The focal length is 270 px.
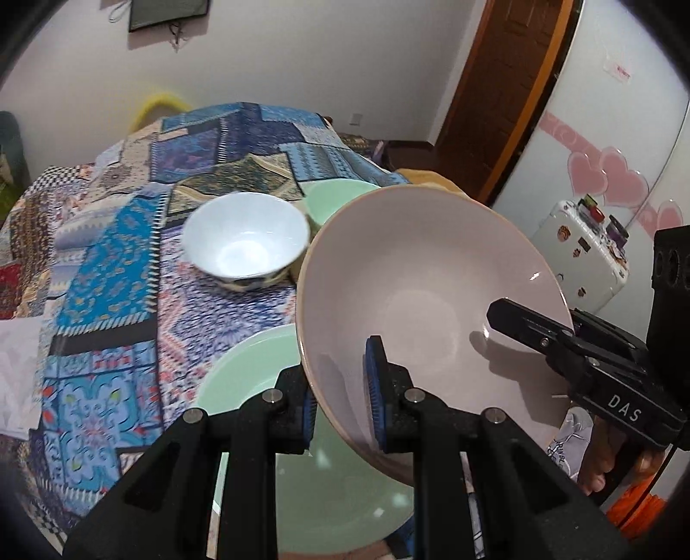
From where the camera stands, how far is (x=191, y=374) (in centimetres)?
19.6

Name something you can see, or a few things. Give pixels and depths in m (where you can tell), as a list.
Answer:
- green bowl (341, 198)
- blue patchwork cover (108, 267)
- large pale pink bowl (414, 276): 0.138 m
- white bowl (246, 241): 0.303 m
- green plate (345, 496): 0.151 m
- white suitcase (578, 259)

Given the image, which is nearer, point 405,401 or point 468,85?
point 405,401

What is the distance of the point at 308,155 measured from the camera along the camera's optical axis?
49.7 cm

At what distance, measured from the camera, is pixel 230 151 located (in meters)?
0.475

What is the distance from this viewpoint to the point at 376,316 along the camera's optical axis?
0.125 m

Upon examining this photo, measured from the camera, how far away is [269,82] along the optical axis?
108.1cm

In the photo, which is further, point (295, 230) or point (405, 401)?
point (295, 230)

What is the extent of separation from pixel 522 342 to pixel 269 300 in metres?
0.214

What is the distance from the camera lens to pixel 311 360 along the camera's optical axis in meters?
0.080

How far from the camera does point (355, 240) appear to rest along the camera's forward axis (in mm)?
113

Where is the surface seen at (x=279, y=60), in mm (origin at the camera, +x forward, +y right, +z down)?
(998, -346, -1132)

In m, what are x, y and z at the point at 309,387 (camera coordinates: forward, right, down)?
(0.081, -0.012, 0.035)

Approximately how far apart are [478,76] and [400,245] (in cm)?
213.7

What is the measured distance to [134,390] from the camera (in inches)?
6.85

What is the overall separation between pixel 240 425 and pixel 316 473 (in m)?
0.148

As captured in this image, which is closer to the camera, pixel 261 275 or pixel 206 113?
pixel 261 275

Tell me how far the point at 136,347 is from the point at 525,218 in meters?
1.381
